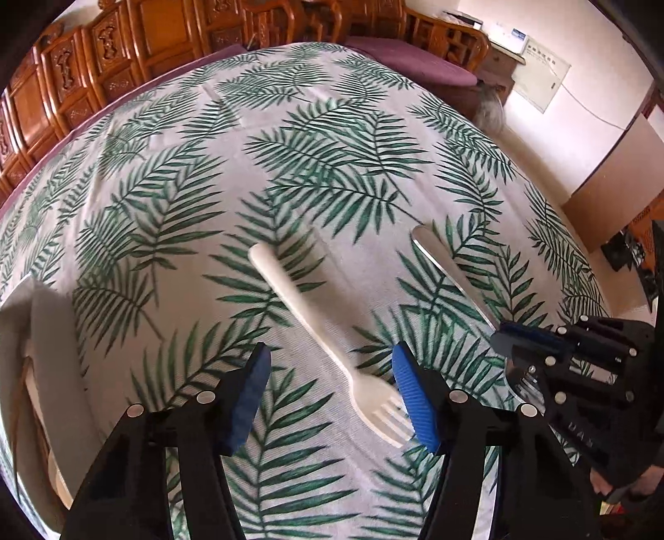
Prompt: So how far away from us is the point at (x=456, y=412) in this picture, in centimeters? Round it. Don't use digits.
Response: seven centimetres

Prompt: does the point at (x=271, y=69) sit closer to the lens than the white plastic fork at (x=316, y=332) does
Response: no

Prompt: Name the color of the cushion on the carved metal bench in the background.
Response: The cushion is purple, but the bench is wooden, not metal.

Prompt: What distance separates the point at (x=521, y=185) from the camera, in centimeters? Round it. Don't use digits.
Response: twenty-three centimetres

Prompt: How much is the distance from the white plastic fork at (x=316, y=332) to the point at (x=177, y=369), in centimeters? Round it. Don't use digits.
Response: nine centimetres

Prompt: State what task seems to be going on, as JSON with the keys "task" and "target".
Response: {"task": "picking up a utensil with a gripper", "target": "white fork"}

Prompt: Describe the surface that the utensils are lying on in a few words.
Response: A table covered with a white cloth with green palm leaves.

